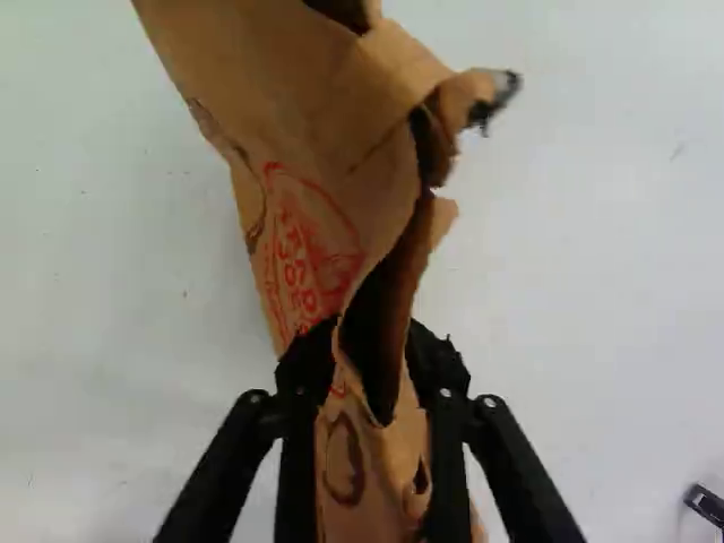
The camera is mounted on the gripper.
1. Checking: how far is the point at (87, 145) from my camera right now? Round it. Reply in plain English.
The camera is 0.32 m from the point at (87, 145).
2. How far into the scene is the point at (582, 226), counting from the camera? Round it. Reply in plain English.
It's roughly 0.44 m from the lens.
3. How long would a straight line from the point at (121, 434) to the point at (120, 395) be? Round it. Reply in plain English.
The distance is about 0.06 m.
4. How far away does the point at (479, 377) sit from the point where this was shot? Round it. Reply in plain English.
The point at (479, 377) sits about 0.44 m away.
